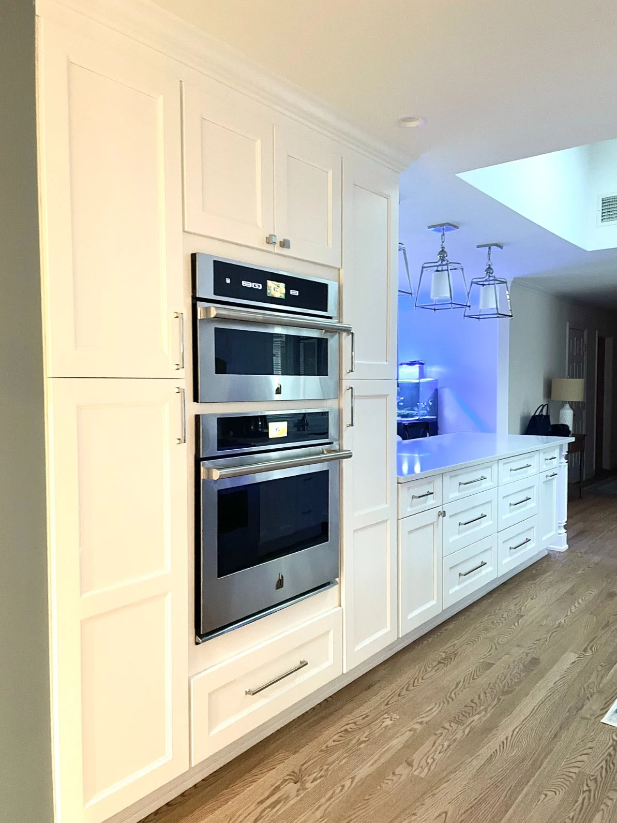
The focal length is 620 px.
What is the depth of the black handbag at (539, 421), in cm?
655.5
